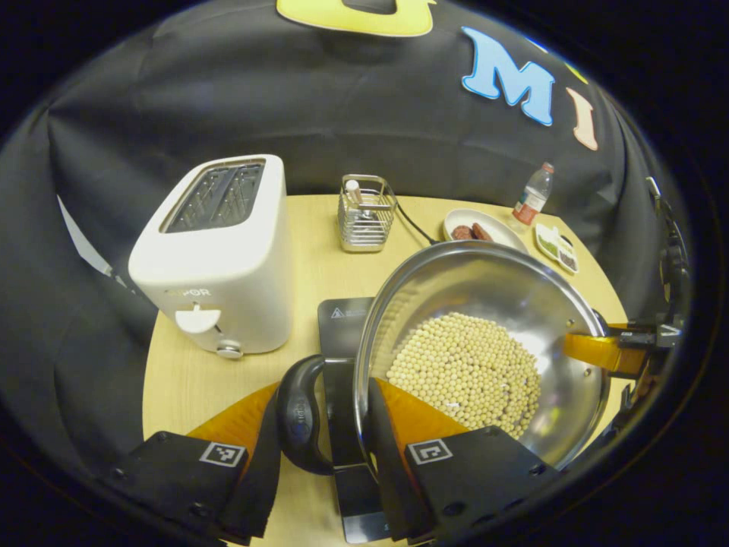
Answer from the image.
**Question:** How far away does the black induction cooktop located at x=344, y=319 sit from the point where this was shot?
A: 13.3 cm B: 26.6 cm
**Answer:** B: 26.6 cm

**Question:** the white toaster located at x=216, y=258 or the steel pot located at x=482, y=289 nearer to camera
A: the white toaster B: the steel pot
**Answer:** A: the white toaster

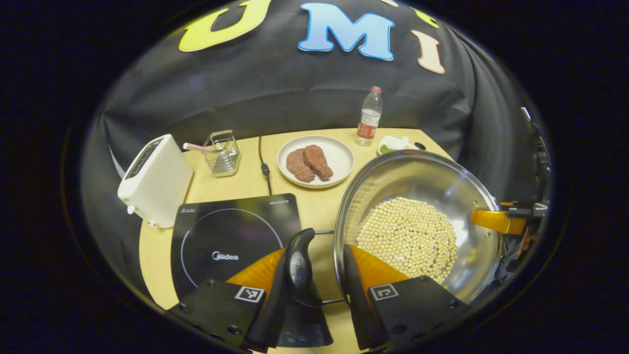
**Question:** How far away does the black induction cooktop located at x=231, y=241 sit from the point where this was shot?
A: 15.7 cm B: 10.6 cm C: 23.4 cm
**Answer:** C: 23.4 cm

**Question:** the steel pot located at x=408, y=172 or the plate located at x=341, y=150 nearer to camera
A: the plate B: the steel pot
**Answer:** B: the steel pot

